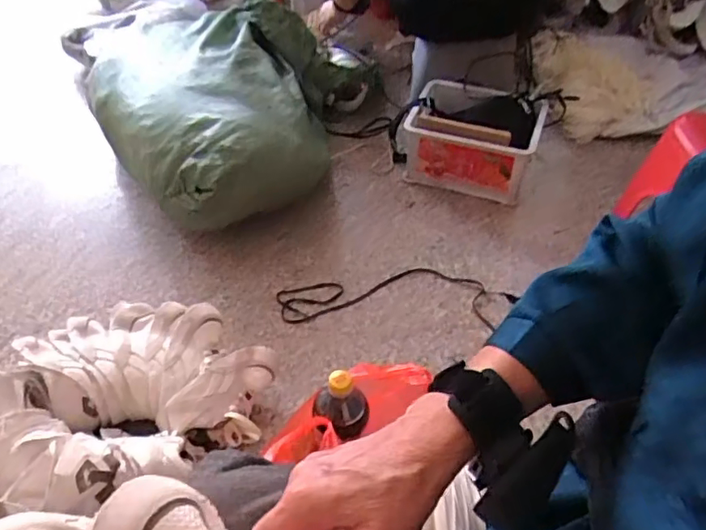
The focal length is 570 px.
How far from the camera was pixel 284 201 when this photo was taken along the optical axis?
1227 mm

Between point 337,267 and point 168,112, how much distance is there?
462 millimetres

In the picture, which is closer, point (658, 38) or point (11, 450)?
point (11, 450)

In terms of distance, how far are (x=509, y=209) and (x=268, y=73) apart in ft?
2.06

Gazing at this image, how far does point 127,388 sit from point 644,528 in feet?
2.48

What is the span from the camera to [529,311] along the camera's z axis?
1.174 feet

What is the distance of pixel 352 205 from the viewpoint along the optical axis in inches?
52.36

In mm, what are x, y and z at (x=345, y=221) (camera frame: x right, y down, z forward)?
(-18, -98, 1285)

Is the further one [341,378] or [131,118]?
[131,118]

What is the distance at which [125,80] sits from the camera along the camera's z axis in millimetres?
1241

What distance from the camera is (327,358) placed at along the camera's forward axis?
1029 millimetres

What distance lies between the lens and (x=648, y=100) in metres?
1.61

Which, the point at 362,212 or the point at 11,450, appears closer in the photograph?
the point at 11,450

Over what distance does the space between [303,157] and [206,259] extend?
298mm

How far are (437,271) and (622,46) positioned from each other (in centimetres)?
112.1

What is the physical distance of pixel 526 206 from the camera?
132.8cm

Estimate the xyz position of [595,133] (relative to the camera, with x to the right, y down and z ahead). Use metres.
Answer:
(0.625, -0.340, 1.503)

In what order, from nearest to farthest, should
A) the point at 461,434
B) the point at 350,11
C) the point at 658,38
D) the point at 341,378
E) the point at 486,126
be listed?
the point at 461,434, the point at 341,378, the point at 486,126, the point at 350,11, the point at 658,38

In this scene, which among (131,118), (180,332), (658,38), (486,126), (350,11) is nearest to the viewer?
(180,332)

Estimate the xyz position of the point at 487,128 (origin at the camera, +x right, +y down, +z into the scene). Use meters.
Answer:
(0.302, -0.306, 1.295)

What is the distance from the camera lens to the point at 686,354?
0.934ft

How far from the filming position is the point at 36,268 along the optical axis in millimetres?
1170

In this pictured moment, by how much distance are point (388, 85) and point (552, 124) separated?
46.8cm
